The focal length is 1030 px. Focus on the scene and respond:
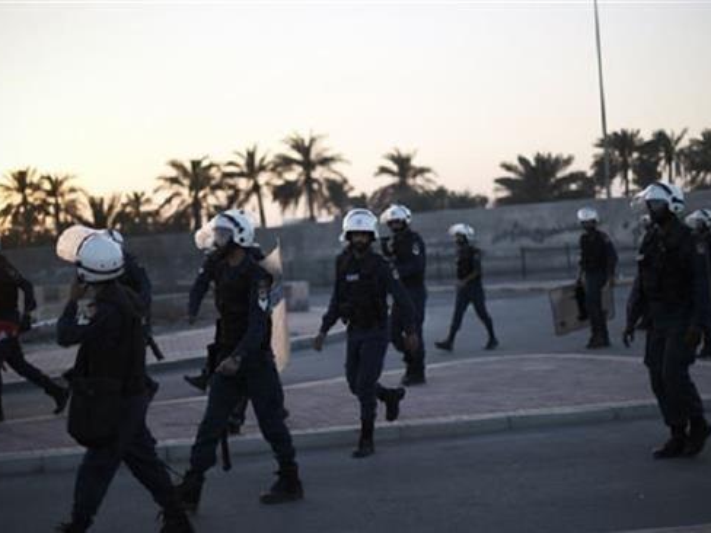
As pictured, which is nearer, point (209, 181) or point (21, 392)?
point (21, 392)

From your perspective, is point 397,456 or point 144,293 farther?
point 144,293

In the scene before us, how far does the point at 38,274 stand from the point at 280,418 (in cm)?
3858

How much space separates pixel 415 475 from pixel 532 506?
3.87 feet

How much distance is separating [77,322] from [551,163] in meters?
48.2

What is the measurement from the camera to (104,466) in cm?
515

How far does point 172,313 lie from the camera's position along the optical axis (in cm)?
2391

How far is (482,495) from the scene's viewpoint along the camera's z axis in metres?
6.21

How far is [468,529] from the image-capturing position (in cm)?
547

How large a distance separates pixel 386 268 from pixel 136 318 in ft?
9.22

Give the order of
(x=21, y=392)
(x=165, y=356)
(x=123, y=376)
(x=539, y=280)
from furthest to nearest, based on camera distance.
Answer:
1. (x=539, y=280)
2. (x=165, y=356)
3. (x=21, y=392)
4. (x=123, y=376)

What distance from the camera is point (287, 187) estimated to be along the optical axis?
5589cm

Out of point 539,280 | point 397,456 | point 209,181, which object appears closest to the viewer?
point 397,456

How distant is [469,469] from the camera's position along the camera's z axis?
6.99 meters

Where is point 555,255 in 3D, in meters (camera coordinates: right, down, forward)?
(6.93, -0.38, 35.60)

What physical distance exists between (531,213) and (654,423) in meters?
28.1

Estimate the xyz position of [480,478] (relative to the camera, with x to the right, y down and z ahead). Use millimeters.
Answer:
(811, 1380, 6700)

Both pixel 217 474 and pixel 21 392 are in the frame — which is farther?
pixel 21 392

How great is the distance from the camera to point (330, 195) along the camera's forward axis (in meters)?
56.0

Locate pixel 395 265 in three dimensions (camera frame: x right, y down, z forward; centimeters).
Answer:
(43, -1, 1108)

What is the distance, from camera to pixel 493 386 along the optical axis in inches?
402

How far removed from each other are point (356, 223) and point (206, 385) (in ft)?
5.50

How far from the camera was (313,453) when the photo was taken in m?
7.90
